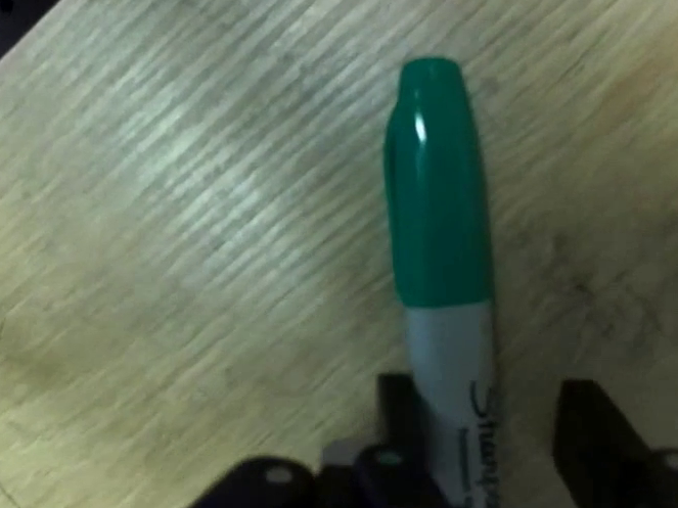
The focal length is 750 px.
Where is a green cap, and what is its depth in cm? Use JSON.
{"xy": [434, 149], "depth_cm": 16.1}
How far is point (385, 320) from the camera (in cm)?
18.0
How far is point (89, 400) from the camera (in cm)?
19.0
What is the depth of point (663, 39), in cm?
16.5
